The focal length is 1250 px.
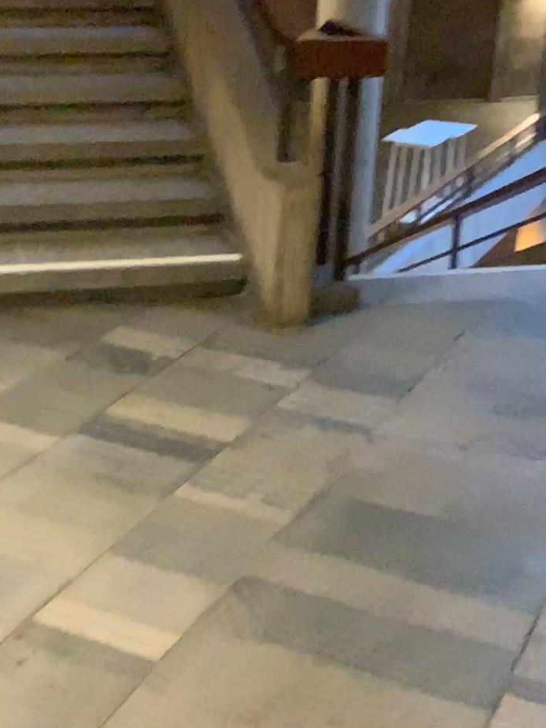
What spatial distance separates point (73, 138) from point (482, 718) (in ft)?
10.2

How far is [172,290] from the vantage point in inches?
171

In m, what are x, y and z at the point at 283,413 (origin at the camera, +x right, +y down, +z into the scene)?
(0.03, 0.14, 3.53)

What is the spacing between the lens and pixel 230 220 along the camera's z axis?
4436 mm

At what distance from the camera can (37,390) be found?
3571mm

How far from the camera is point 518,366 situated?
12.9 feet

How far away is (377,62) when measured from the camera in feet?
13.2

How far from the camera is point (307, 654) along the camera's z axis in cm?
247

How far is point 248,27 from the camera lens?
168 inches

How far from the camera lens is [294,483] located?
315 centimetres

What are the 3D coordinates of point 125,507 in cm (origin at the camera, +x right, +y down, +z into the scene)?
(-35, 34, 298)

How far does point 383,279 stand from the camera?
4599 mm

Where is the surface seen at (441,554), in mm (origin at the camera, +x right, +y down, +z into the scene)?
(379, 430, 2856)
